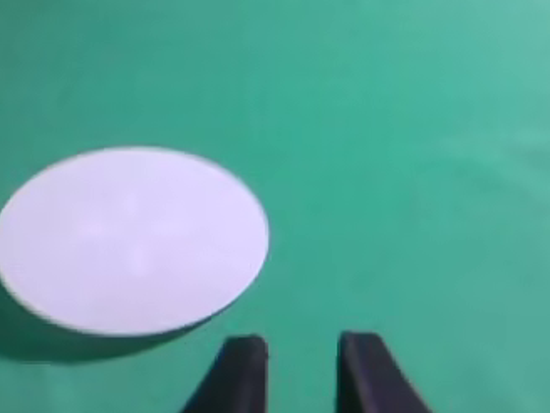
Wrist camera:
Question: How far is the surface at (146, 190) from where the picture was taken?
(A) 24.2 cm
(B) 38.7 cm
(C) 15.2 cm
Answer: B

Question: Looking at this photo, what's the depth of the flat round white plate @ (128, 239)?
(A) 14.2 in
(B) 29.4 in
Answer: A

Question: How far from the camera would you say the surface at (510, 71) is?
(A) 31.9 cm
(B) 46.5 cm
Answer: B

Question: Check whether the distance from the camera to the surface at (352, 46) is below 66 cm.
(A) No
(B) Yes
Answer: B

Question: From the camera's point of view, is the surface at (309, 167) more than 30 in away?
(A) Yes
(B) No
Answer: B

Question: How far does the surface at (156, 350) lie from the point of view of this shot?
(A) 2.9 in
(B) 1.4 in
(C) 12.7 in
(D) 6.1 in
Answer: C

